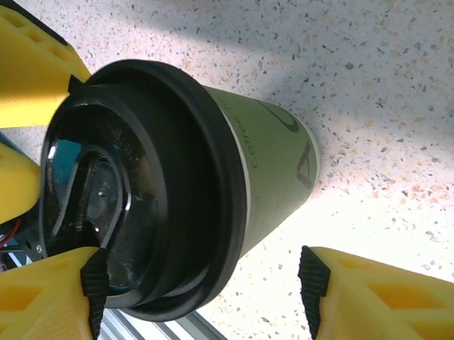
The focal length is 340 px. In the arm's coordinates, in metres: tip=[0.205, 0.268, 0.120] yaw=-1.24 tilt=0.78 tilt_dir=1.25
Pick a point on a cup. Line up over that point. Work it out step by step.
Cup: pixel (265, 160)
Going straight down, the gripper lands at: (202, 263)
Offset right in the image ~ 0.003 m
Offset up in the image ~ 0.027 m
Image right, in the arm's axes = (cos(yaw), sin(yaw)) = (cos(-1.24), sin(-1.24)) = (0.325, -0.946)
Image up, in the arm's axes = (-sin(yaw), cos(yaw)) = (0.946, 0.325)
Move = offset right * image right + offset up * image up = 0.003 * (0.325, -0.946) + 0.027 * (0.946, 0.325) = (0.027, 0.006) m
Goal = tip + move = (0.205, 0.268) + (0.027, 0.006) = (0.232, 0.274) m
Distance to move = sqrt(0.027**2 + 0.006**2) = 0.028 m
Lined up already (within 0.02 m)? 0.028 >= 0.02, so no
